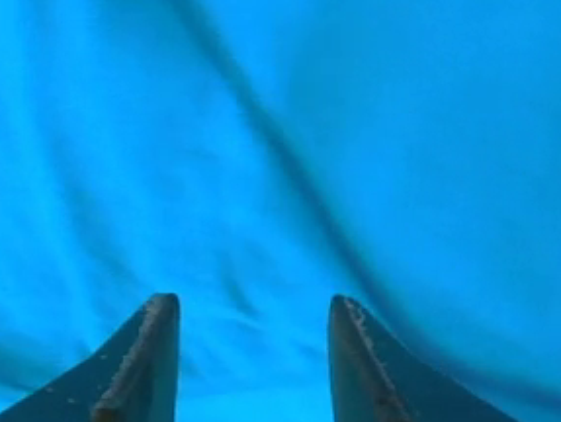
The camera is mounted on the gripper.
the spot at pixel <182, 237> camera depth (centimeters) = 23
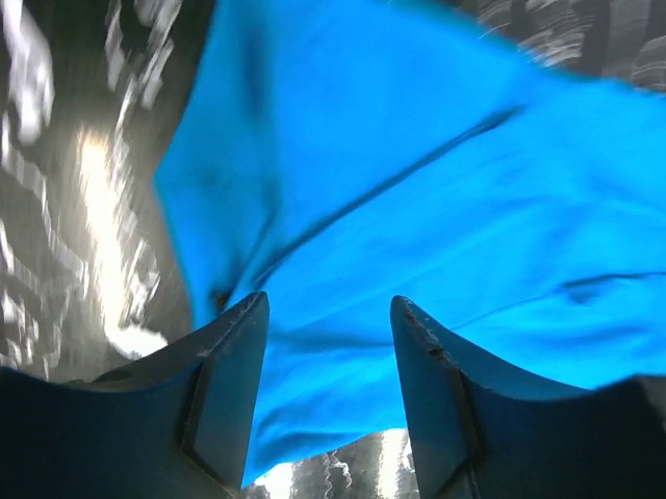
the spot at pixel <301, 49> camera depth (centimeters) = 17
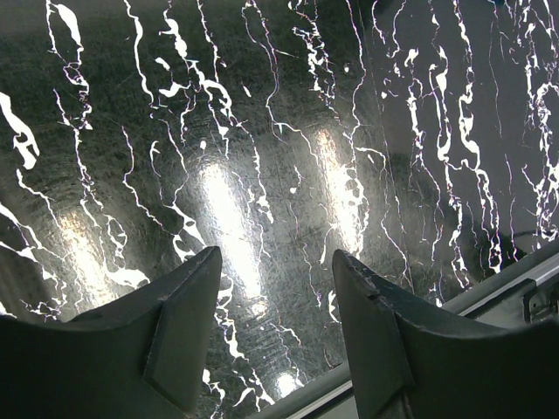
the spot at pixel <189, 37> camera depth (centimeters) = 27
